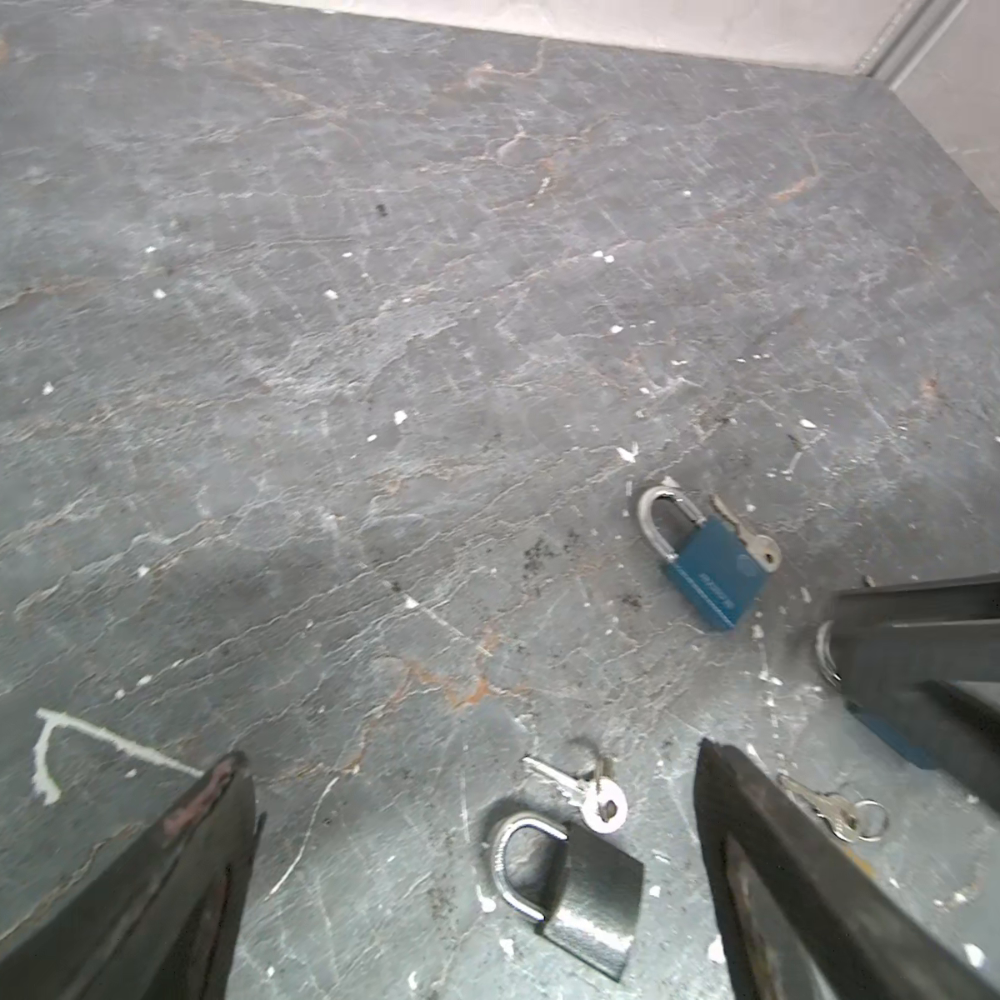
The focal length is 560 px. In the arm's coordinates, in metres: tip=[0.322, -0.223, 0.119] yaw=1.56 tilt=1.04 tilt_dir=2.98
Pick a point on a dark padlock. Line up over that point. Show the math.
Dark padlock: at (596, 887)
Spot straight below the gripper: (393, 820)
Gap right in the image ~ 0.066 m
Gap up in the image ~ -0.017 m
Image right, in the arm's axes = (cos(yaw), sin(yaw)) = (cos(1.56), sin(1.56)) = (0.011, 1.000)
Image up, in the arm's axes = (-sin(yaw), cos(yaw)) = (-1.000, 0.011)
Move = gap right * image right + gap up * image up = 0.066 * (0.011, 1.000) + (-0.017) * (-1.000, 0.011) = (0.018, 0.066) m
New position = tip + move = (0.322, -0.223) + (0.018, 0.066) = (0.340, -0.157) m
Distance to move = sqrt(0.018**2 + 0.066**2) = 0.068 m
Lined up already (within 0.02 m)? 0.068 >= 0.02, so no
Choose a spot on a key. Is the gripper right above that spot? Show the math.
Key: at (596, 797)
Spot straight below the gripper: (393, 820)
Gap right in the image ~ 0.073 m
Gap up in the image ~ 0.008 m
Image right, in the arm's axes = (cos(yaw), sin(yaw)) = (cos(1.56), sin(1.56)) = (0.011, 1.000)
Image up, in the arm's axes = (-sin(yaw), cos(yaw)) = (-1.000, 0.011)
Move = gap right * image right + gap up * image up = 0.073 * (0.011, 1.000) + 0.008 * (-1.000, 0.011) = (-0.007, 0.073) m
New position = tip + move = (0.322, -0.223) + (-0.007, 0.073) = (0.315, -0.150) m
Distance to move = sqrt((-0.007)**2 + 0.073**2) = 0.073 m
Lined up (within 0.02 m)? 0.073 >= 0.02, so no
